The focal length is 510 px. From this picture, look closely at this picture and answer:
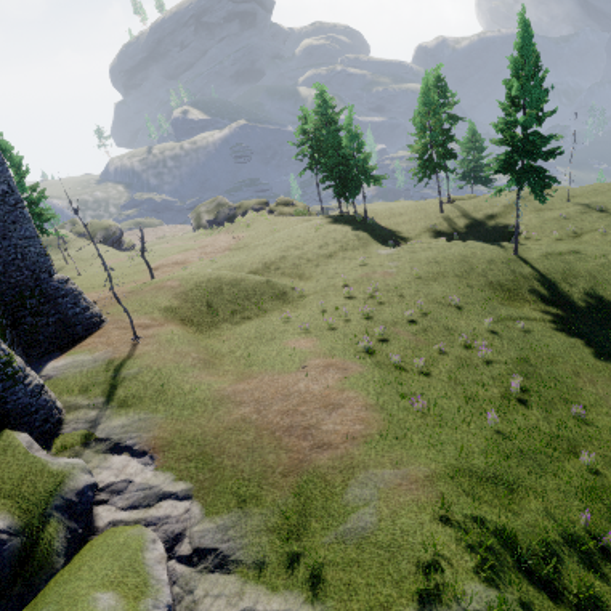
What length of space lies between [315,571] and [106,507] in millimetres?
8149

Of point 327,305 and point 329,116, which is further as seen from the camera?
point 329,116

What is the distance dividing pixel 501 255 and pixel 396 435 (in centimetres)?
2289

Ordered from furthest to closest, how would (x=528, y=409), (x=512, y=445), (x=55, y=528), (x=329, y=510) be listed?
1. (x=528, y=409)
2. (x=512, y=445)
3. (x=55, y=528)
4. (x=329, y=510)

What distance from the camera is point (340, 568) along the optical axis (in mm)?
13467

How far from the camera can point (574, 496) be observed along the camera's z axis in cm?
1627

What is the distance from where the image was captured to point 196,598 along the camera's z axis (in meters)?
14.6

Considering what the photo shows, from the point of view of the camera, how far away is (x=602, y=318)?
2881 cm

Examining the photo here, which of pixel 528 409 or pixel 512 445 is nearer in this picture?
pixel 512 445

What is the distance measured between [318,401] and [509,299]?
1747 centimetres

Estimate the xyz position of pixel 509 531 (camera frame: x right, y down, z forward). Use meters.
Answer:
(5.73, 6.35, 13.74)

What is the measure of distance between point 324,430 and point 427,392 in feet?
18.7

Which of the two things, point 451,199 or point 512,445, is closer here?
point 512,445

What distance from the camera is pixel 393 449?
16.8 meters

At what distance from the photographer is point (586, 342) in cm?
2667

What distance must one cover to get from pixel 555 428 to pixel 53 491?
18605 millimetres

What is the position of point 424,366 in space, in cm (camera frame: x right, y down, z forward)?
(574, 296, 2410)

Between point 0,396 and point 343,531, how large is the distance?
14.4 m

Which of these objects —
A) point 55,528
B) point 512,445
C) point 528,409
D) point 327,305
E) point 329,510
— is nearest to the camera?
point 329,510

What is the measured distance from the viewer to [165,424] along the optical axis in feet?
68.4

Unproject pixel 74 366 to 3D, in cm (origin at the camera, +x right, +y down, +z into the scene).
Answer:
(-1118, 305, 2588)

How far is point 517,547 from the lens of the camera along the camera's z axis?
13261mm

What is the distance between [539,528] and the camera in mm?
13855
